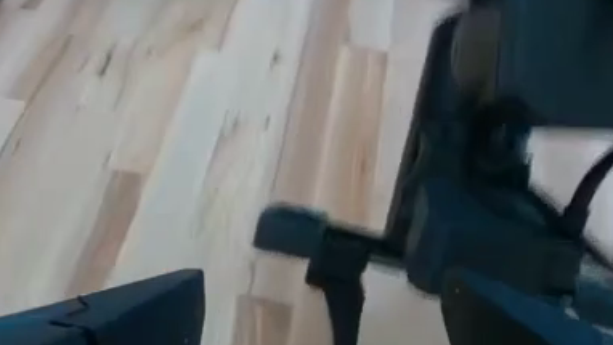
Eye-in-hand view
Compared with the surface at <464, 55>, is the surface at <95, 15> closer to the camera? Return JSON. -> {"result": false}
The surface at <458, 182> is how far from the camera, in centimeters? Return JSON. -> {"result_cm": 23.0}
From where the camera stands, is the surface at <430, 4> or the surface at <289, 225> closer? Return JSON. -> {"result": "surface at <289, 225>"}
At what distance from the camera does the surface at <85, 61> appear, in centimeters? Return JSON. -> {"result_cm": 47.9}
